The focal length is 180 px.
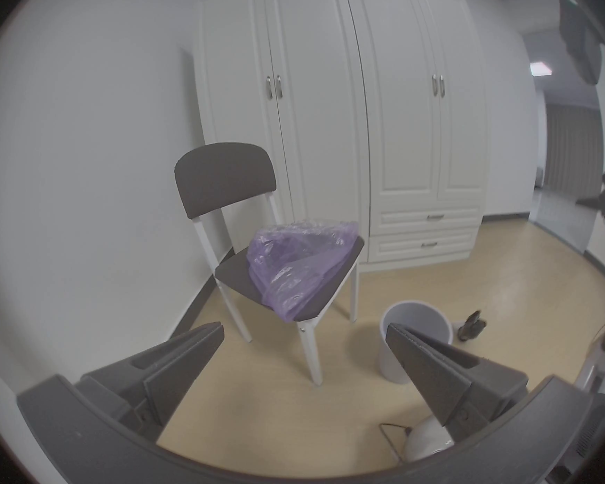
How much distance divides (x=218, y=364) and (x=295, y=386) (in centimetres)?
35.3

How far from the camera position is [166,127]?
0.713m

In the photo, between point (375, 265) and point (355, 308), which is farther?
point (375, 265)

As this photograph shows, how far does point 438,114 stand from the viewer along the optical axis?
24.87 inches

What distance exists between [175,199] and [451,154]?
149.0 cm

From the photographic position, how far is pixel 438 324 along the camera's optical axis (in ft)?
1.554

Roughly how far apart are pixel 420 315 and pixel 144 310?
1.080 meters

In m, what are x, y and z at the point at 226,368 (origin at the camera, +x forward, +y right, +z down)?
(0.633, -0.320, 0.534)

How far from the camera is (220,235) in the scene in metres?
1.219

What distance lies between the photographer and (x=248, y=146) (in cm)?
59.5

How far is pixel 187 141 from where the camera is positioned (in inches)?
35.64

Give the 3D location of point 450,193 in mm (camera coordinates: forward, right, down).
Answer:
(810, 824, -266)

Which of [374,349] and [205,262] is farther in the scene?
[205,262]

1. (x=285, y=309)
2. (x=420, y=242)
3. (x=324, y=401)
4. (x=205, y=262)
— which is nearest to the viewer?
(x=285, y=309)

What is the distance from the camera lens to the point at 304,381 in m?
0.569

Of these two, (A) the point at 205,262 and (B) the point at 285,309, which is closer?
(B) the point at 285,309

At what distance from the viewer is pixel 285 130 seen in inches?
29.05

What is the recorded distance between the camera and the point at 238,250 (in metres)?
1.056

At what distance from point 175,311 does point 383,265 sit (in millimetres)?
1195

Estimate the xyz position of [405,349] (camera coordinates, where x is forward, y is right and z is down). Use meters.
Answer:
(0.074, 0.051, 0.054)

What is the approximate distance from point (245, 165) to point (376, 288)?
2.921 feet

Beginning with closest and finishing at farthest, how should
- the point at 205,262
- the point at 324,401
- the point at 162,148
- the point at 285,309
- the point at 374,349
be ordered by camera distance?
the point at 285,309 → the point at 324,401 → the point at 374,349 → the point at 162,148 → the point at 205,262

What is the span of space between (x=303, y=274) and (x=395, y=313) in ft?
1.352
